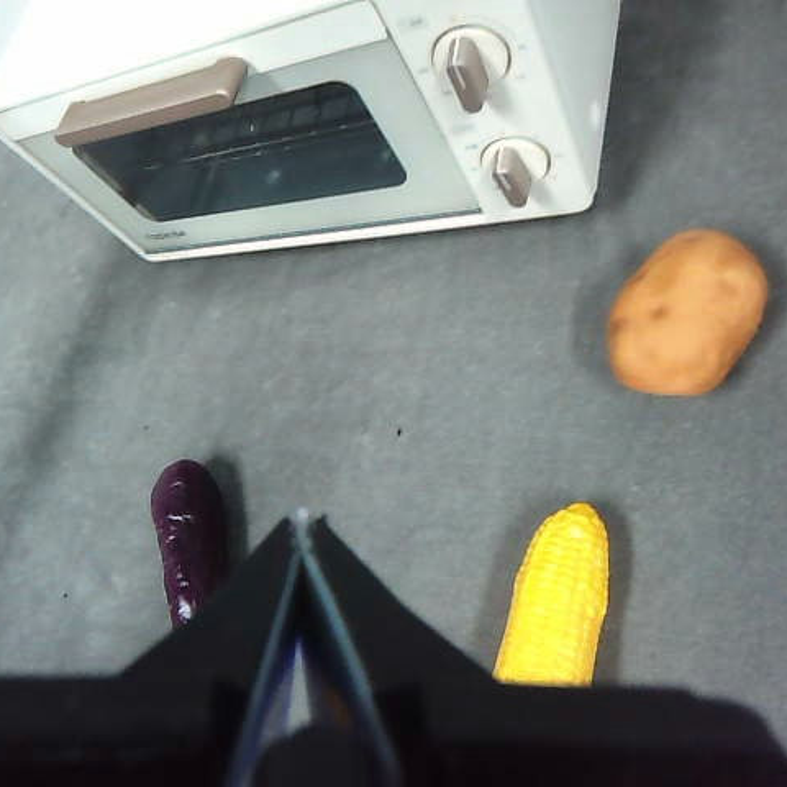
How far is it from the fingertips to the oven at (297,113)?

34.8 cm

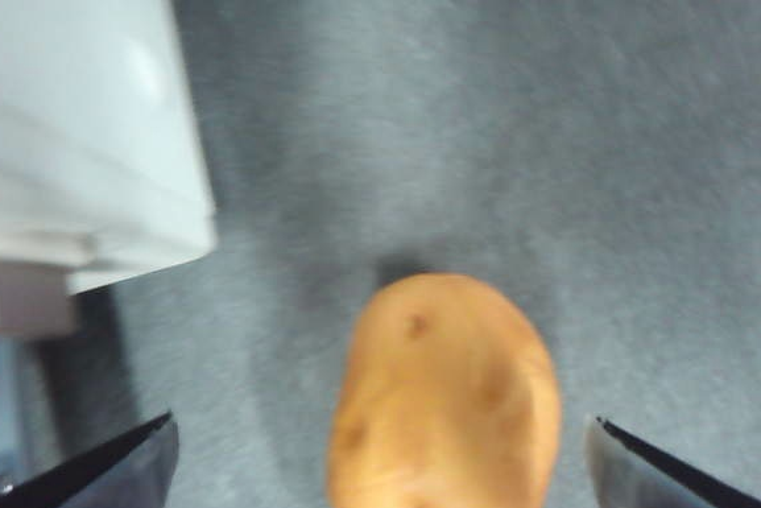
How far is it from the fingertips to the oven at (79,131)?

9.2 cm

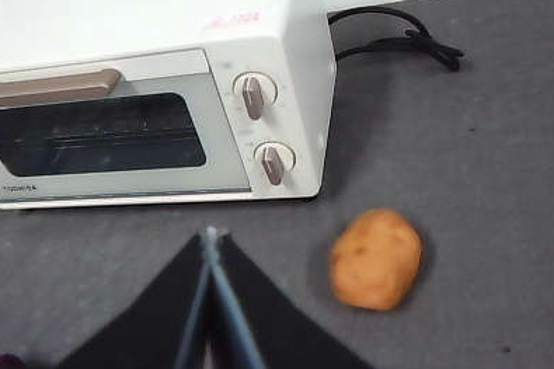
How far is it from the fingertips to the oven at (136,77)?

41.1 cm

